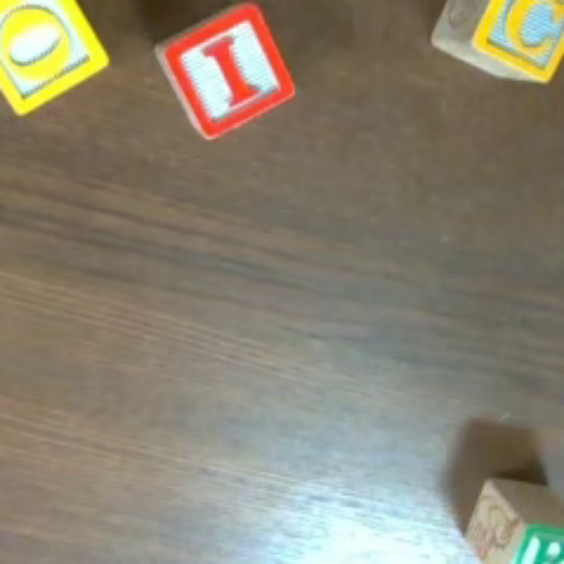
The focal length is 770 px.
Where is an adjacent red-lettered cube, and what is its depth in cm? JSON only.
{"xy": [223, 60], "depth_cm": 21.9}
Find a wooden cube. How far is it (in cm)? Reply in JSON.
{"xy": [532, 539], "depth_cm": 27.2}
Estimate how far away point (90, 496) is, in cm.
27.9
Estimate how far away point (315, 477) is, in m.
0.291
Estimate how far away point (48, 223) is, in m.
0.254
